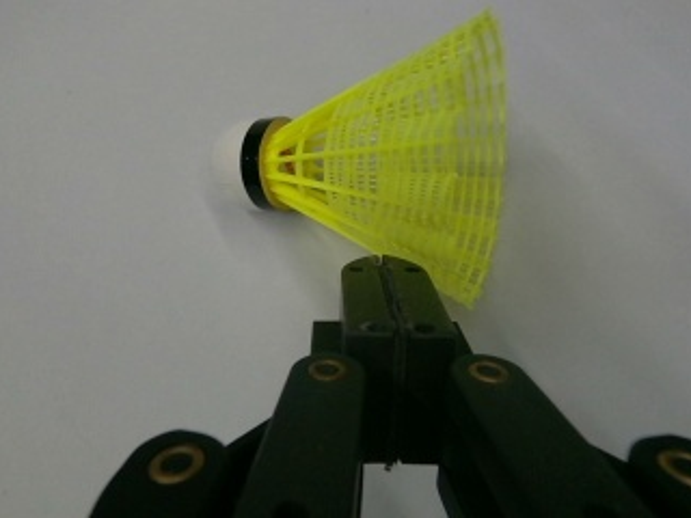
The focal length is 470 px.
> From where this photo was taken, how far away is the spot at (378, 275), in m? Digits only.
0.095
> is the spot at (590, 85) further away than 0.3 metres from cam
no
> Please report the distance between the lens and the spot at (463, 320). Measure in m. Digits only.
0.125
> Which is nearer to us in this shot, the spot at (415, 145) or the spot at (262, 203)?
spot at (415, 145)
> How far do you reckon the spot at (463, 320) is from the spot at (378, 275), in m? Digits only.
0.040
